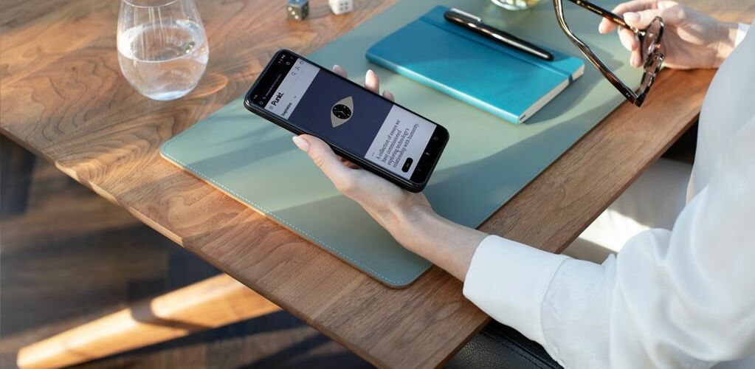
Query: Does the shirt cuff at (511, 283) measure wider than 6 centimetres across? Write 1 for yes and 0 for no.
Result: 1
Query: Depth estimate for the shirt cuff at (511, 283), please. [cm] Round it. Spell it out.
Result: ninety-five centimetres
Query: distance from camera to the smartphone (cm)? Round it. Spell it out.
Result: one hundred two centimetres
Query: Compare the black pen with the black phone frame: which one is closer to the camera?
Result: the black phone frame
